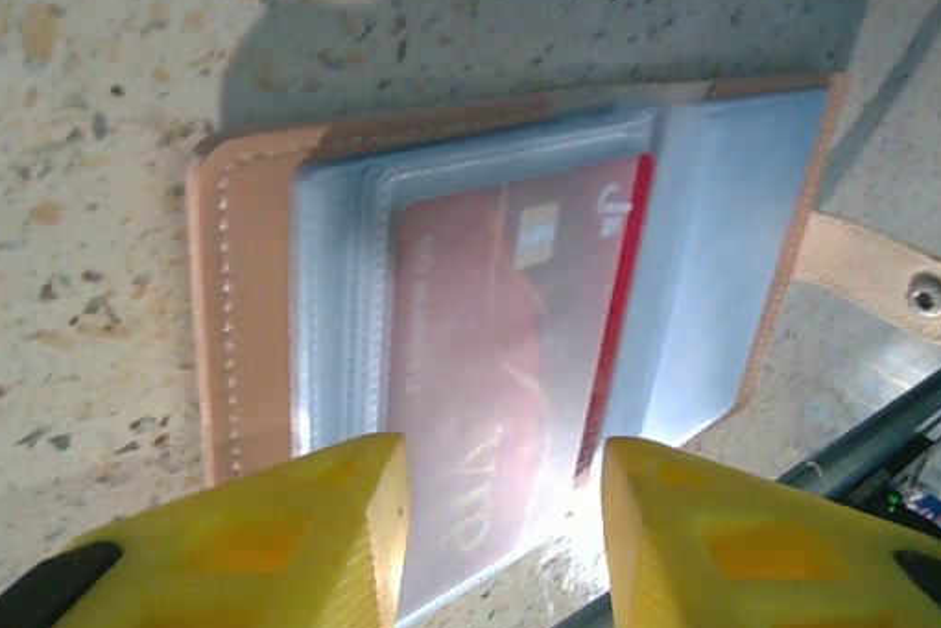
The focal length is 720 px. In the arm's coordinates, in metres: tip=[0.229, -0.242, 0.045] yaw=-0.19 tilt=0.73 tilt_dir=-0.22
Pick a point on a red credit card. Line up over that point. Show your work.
Red credit card: at (504, 266)
Spot straight below the gripper: (399, 380)
Gap right in the picture ≈ 0.020 m
Gap up in the picture ≈ 0.012 m
Picture right, in the arm's axes = (cos(yaw), sin(yaw)) = (cos(-0.19), sin(-0.19)) = (0.982, -0.189)
Picture up, in the arm's axes = (-sin(yaw), cos(yaw)) = (0.189, 0.982)
Move = gap right × picture right + gap up × picture up = 0.020 × (0.982, -0.189) + 0.012 × (0.189, 0.982) = (0.022, 0.008) m
Target = tip + move = (0.229, -0.242) + (0.022, 0.008) = (0.251, -0.234) m
Distance to move = √(0.022² + 0.008²) = 0.023 m
Lined up already (within 0.02 m)? 0.023 ≥ 0.02, so no
